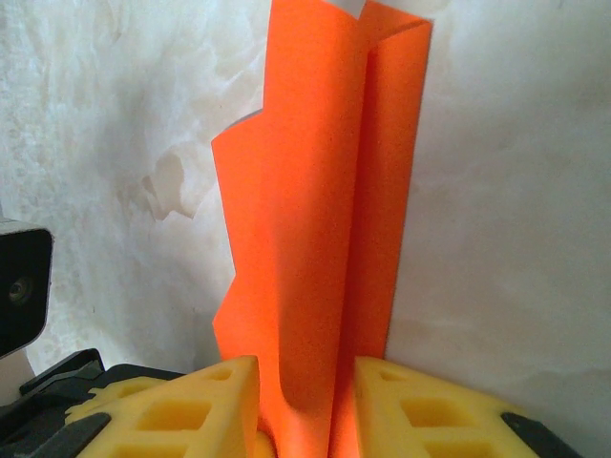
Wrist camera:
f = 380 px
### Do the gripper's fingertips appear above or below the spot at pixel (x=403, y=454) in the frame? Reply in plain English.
The gripper's fingertips appear above the spot at pixel (x=403, y=454) in the frame.

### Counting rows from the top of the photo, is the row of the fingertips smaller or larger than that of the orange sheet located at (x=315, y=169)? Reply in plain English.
The row number is larger for the fingertips.

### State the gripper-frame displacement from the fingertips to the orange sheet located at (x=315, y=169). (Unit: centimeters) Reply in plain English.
Go 0.2 centimetres right, 5.0 centimetres up and 0.9 centimetres forward.

